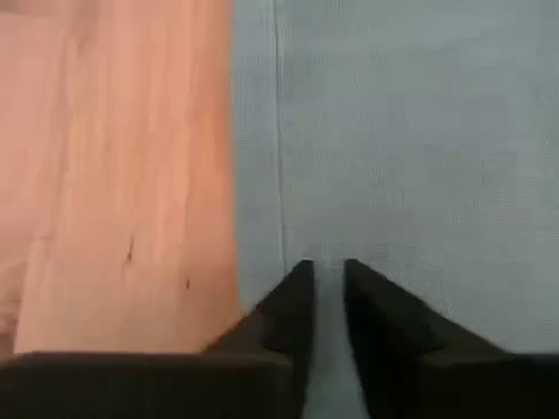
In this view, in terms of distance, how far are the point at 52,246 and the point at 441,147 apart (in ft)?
0.411

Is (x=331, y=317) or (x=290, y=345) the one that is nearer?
(x=290, y=345)

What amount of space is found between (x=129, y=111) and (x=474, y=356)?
0.378ft

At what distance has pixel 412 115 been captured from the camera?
12.6 centimetres

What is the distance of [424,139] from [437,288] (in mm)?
49

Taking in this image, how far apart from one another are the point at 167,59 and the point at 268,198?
57mm

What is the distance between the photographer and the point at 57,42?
125mm

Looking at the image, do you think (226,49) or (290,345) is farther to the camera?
(226,49)

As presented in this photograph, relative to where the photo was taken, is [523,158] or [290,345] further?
[523,158]

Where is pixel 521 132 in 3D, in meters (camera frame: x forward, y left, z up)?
(0.125, -0.083, 0.027)

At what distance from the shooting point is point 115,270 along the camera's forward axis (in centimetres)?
11.3

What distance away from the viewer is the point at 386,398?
0.235ft

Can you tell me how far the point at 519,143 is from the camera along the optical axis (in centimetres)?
12.4

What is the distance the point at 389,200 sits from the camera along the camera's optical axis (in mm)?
120

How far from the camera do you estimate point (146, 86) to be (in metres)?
0.124

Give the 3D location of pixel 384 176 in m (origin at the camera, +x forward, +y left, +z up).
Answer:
(0.121, -0.034, 0.011)

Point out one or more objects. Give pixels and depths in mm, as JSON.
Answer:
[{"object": "cloth", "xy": [432, 139], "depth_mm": 124}]

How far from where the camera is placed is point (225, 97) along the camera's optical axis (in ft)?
0.408
